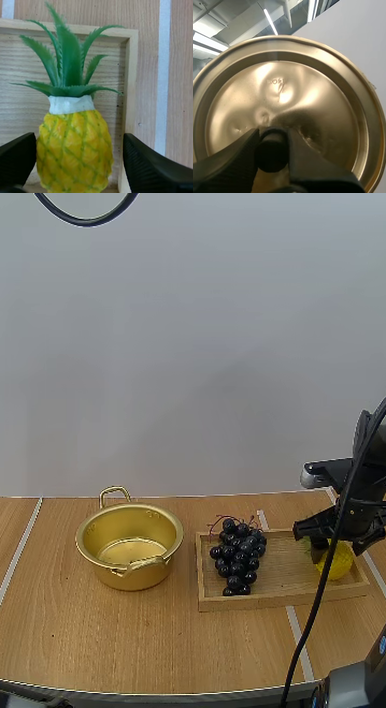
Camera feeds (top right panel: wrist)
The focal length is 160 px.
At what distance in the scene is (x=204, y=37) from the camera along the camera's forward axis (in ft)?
4.603

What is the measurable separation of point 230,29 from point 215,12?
516 millimetres

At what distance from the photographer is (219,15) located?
7.922 ft

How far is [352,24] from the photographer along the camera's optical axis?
20.18 inches

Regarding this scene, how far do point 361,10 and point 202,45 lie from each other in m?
1.396

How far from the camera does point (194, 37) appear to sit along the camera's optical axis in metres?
1.278

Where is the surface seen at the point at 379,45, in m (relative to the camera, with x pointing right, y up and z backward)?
(0.276, 0.157, -0.479)

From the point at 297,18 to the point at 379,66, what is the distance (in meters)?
3.569

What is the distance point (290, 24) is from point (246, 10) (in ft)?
4.242

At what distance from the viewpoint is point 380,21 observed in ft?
1.614

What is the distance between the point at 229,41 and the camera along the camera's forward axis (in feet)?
10.290

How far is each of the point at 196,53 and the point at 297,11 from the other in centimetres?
237.2

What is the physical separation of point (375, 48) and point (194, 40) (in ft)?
4.510

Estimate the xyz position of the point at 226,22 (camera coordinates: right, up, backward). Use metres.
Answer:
(-1.081, 1.275, -2.655)

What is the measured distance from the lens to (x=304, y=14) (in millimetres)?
3570

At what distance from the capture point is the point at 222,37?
295.8 centimetres

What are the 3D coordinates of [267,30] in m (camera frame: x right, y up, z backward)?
(-0.504, 1.493, -3.507)

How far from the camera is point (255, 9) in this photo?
8.861 feet
